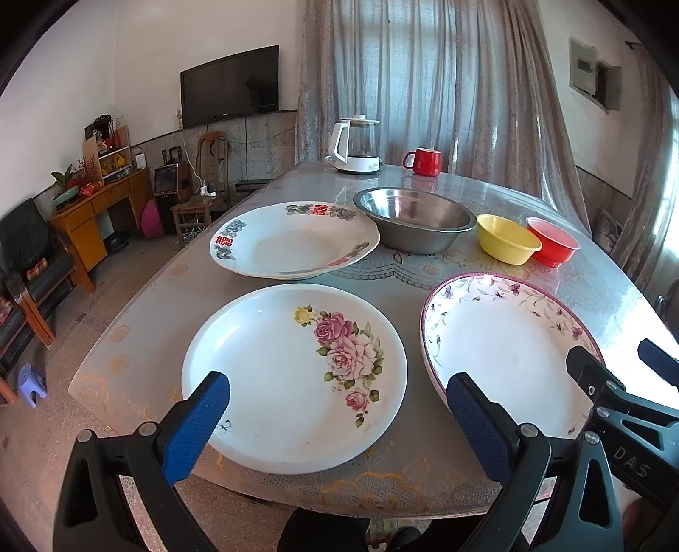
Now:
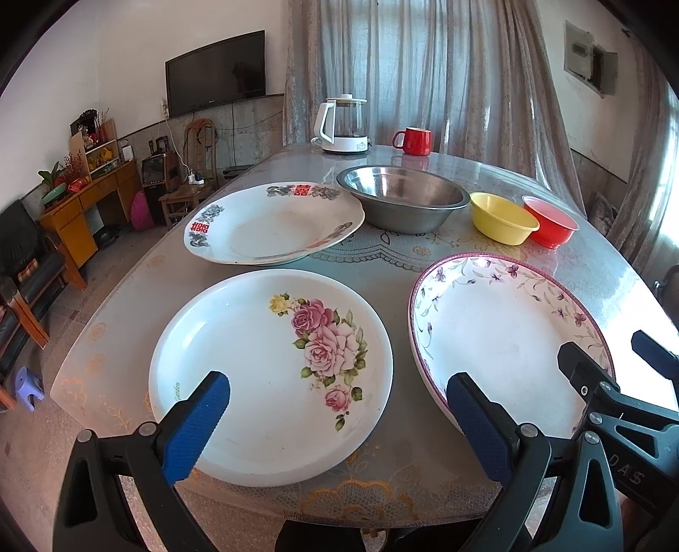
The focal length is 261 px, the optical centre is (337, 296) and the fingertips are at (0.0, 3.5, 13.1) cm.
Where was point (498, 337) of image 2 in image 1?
[500, 349]
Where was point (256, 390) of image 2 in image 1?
[281, 391]
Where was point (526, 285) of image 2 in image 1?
[527, 302]
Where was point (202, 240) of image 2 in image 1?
[227, 253]
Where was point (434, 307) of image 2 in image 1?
[442, 321]
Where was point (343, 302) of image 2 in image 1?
[362, 315]
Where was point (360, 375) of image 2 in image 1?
[377, 379]
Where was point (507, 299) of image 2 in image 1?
[509, 314]
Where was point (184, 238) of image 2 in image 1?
[210, 250]
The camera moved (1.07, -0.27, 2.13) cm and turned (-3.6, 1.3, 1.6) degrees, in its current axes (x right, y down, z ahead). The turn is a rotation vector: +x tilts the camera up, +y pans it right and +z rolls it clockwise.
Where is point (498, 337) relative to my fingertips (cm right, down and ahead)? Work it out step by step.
Match in image 1: (500, 349)
Lens distortion: too large to triangulate
Estimated depth ~ 18.2 cm
Right of the camera ~ 13.2 cm
Down from the camera ~ 3.3 cm
Offset = (right, down, depth) - fingertips = (13.2, 3.3, 18.2) - (0.0, 3.5, 13.1) = (13.2, -0.2, 5.1) cm
Is that point where the fingertips would close? no
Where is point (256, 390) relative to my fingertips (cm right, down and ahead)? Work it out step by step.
Match in image 1: (281, 391)
Lens distortion: too large to triangulate
Estimated depth ~ 14.9 cm
Right of the camera ~ -5.0 cm
Down from the camera ~ 5.8 cm
Offset = (right, down, depth) - fingertips = (-5.0, 5.8, 14.9) - (0.0, 3.5, 13.1) = (-5.0, 2.3, 1.8) cm
Is that point where the fingertips would close? no
